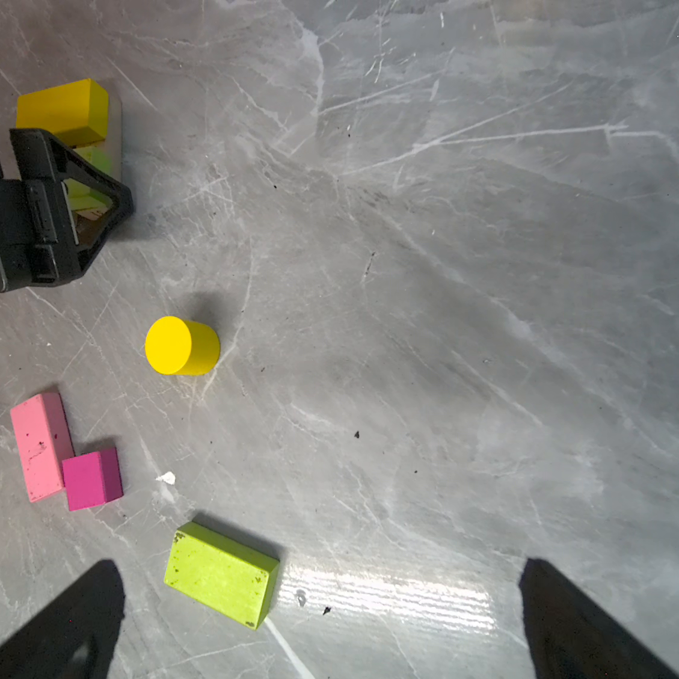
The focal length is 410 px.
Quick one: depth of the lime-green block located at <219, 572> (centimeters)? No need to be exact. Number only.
22

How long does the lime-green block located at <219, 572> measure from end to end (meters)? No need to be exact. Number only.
0.06

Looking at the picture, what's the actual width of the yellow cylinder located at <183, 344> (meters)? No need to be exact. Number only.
0.03

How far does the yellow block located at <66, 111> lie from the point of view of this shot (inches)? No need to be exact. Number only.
10

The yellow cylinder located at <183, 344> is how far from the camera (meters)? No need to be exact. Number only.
0.22

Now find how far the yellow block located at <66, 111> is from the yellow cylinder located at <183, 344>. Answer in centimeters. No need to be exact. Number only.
17

